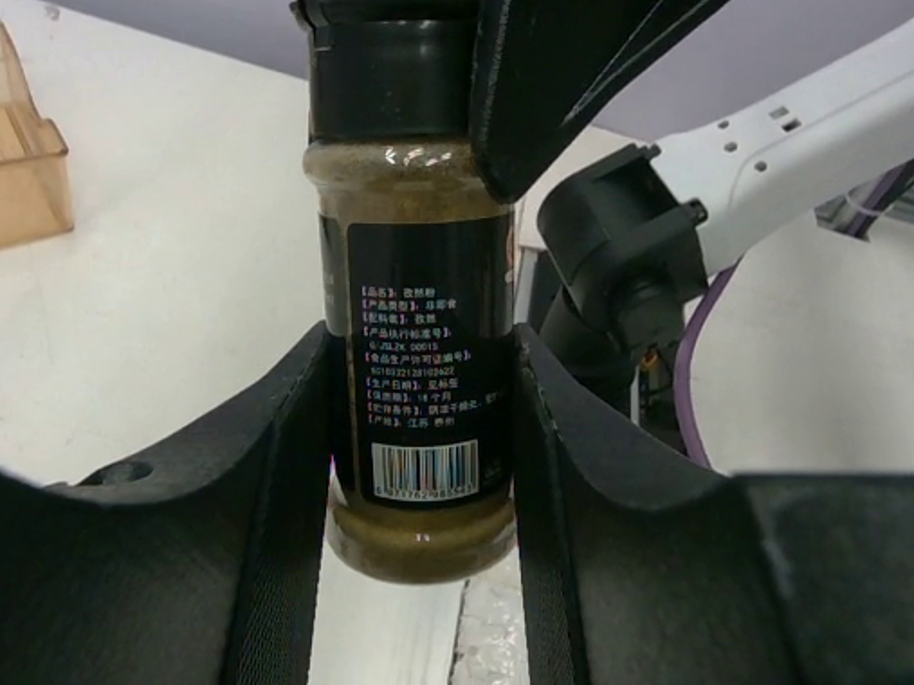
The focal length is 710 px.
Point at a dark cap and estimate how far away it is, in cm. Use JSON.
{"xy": [390, 31], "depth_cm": 11.0}
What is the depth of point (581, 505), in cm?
7.6
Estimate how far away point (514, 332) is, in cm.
13.8
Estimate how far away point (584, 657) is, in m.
0.077
